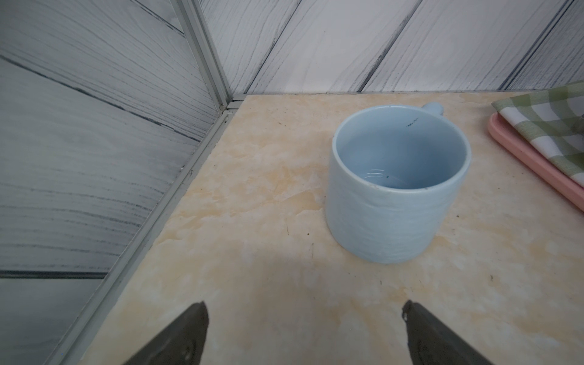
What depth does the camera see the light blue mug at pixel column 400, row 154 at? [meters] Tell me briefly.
0.192 m or so.
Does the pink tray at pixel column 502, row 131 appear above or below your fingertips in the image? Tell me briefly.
The pink tray at pixel column 502, row 131 appears above the fingertips in the image.
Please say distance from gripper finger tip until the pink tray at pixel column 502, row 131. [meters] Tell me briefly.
The fingertips are 0.310 m from the pink tray.
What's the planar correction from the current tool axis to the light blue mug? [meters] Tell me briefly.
Jog 0.096 m to the right and 0.031 m up.
